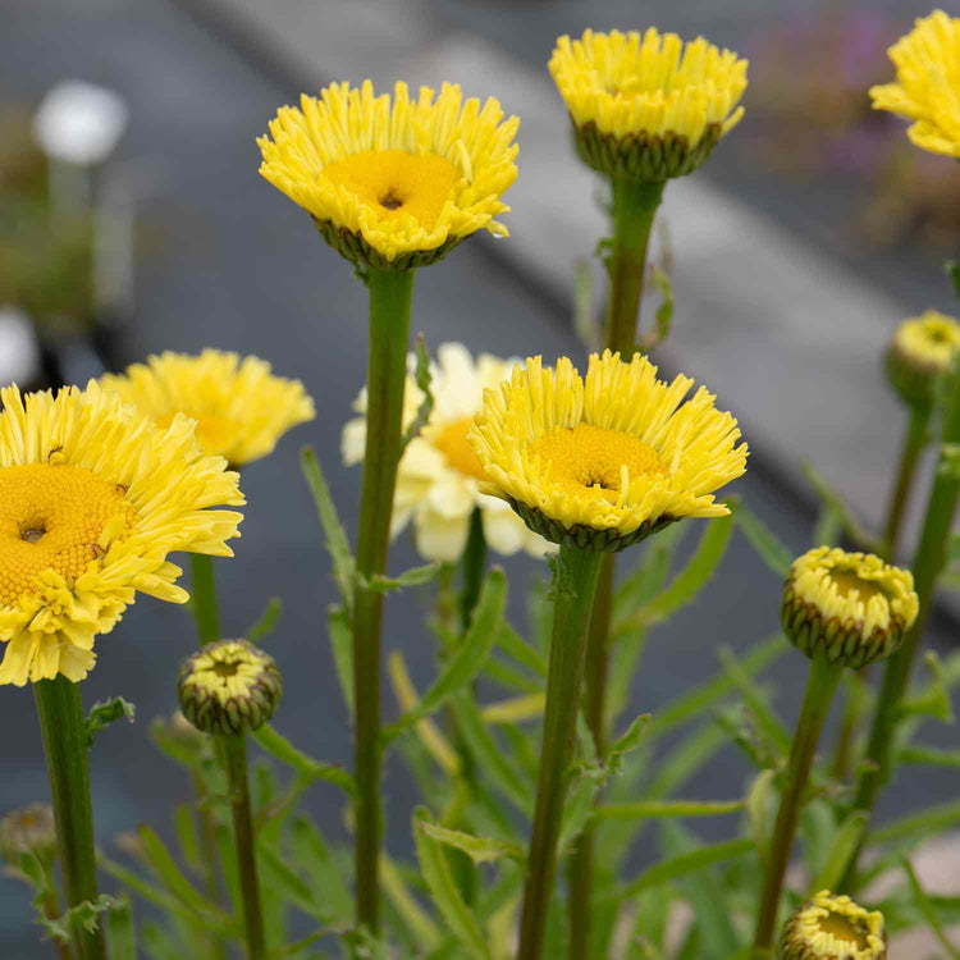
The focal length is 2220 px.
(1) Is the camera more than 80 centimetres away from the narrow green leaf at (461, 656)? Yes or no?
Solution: no
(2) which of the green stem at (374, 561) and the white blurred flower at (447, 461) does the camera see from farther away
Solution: the white blurred flower
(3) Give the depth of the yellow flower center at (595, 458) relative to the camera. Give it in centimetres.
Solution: about 39.8 centimetres
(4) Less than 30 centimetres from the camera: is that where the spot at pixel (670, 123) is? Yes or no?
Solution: no
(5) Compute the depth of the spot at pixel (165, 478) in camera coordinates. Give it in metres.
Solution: about 0.394 metres
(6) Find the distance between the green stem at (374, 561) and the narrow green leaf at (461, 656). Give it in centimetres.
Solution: about 2.8 centimetres
